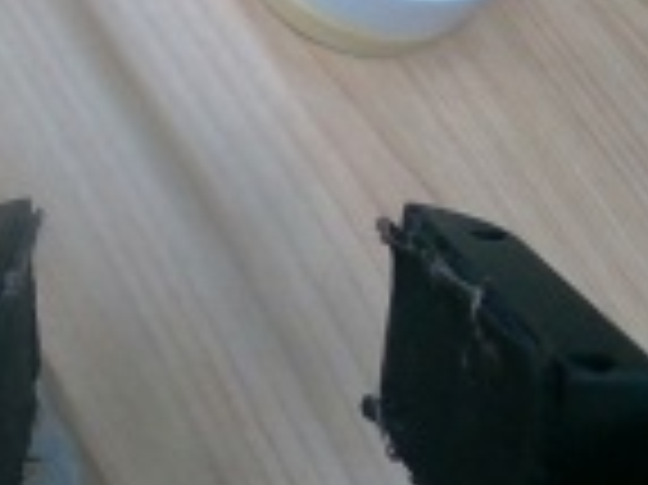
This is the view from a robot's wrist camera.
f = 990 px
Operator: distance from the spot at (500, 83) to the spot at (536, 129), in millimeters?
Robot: 14 mm
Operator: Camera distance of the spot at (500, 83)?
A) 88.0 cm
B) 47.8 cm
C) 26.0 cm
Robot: C
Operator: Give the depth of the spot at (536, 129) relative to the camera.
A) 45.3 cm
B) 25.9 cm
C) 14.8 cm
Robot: B
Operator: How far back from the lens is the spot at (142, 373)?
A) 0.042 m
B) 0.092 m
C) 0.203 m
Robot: C
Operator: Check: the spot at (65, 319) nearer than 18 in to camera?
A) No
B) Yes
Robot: B
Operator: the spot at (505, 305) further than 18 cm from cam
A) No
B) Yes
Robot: A
